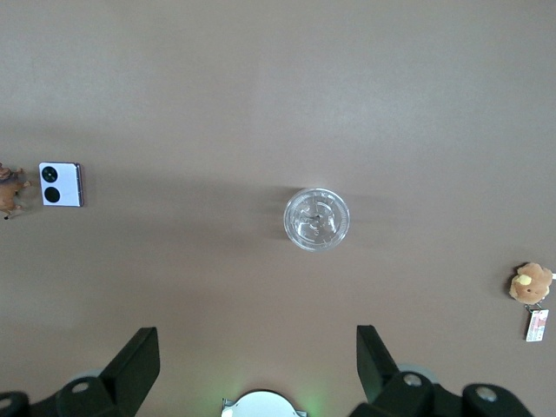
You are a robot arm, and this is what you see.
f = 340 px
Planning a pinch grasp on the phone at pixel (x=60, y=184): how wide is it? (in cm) About 8.1 cm across.
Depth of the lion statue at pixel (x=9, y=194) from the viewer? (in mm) About 636 mm.
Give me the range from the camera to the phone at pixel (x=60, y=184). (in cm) Looks like 64.4 cm.
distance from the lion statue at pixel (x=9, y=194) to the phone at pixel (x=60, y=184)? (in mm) Approximately 94 mm.
